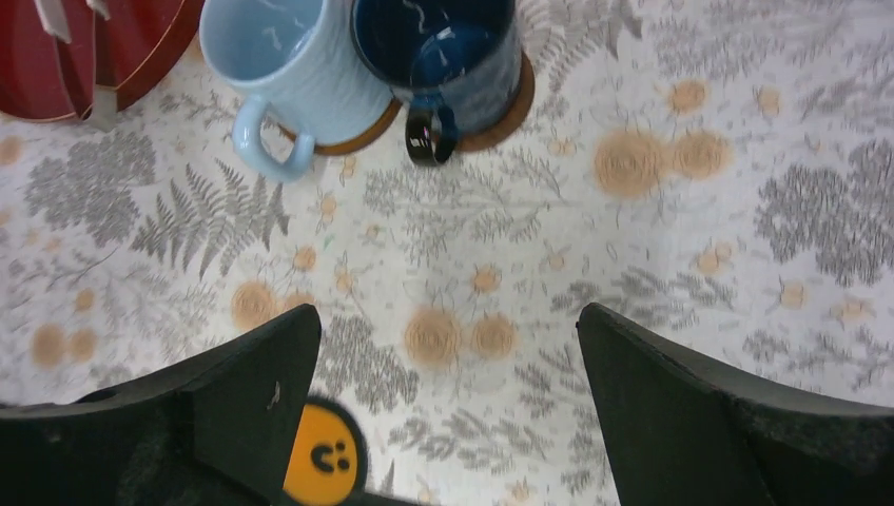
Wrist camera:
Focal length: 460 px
How far ahead, along the approach direction, is the brown saucer at (336,150) from the gripper fingers? A rough figure will do. Answer: 20 cm
Is the light-blue cup at (277,47) right of the gripper or left of it? Answer: left
to reach the brown saucer at (336,150) do the jaws go right? Answer: no
By how much should the gripper move forward to bring its tips level with the dark-blue cup at (439,46)? A rough figure will do. Answer: 23 cm
Are you pointing at the dark-blue cup at (439,46) closely enough that the miss is under 0.9 cm? Answer: no
